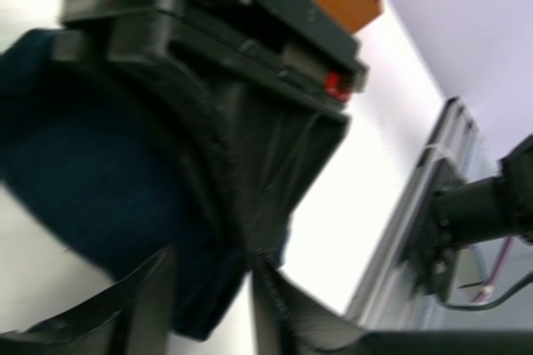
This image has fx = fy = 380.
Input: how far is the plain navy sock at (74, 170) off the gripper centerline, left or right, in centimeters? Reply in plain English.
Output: Laterally, the plain navy sock at (74, 170) lies away from the gripper tips by 6.7 cm to the left.
